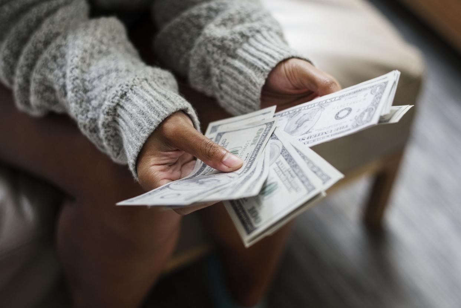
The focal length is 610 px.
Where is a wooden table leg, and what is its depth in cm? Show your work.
Pixel: (381, 191)
Edges: (369, 227), (402, 149)
Span in the image = sqrt((402 - 369)**2 + (227 - 149)**2) = 85 px
Actual span ~ 13.6 cm
Depth = focal length * actual span / span in the image = 610 * 13.6 / 85 = 97.6 cm
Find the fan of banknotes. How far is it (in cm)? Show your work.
Pixel: (278, 158)
Edges: (119, 204), (396, 89)
Span in the image = sqrt((396 - 119)**2 + (204 - 89)**2) = 300 px
Actual span ~ 27.7 cm
Depth = focal length * actual span / span in the image = 610 * 27.7 / 300 = 56.3 cm
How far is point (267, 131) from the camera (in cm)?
59.8
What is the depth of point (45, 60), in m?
0.667
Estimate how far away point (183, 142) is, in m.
0.571
